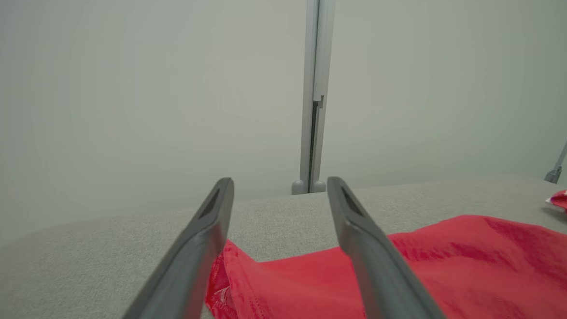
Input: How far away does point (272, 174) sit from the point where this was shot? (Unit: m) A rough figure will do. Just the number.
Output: 0.74
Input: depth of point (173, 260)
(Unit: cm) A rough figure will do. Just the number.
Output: 6
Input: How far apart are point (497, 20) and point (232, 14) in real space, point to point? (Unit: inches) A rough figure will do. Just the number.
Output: 29
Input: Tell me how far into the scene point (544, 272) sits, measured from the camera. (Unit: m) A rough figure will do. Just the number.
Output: 0.21
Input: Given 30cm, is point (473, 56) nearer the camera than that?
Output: nope
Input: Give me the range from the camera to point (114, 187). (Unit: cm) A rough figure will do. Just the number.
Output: 66
